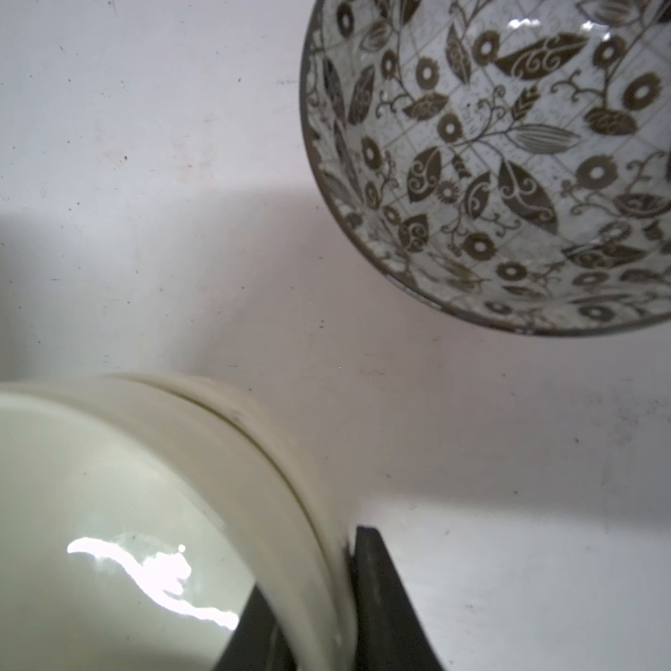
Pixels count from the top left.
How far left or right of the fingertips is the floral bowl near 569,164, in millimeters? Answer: Right: 82 mm
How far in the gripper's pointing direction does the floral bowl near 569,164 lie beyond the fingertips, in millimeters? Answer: 75 mm
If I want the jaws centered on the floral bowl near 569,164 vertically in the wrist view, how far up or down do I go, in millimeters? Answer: Up: 79 mm
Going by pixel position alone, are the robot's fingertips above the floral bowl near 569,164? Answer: No
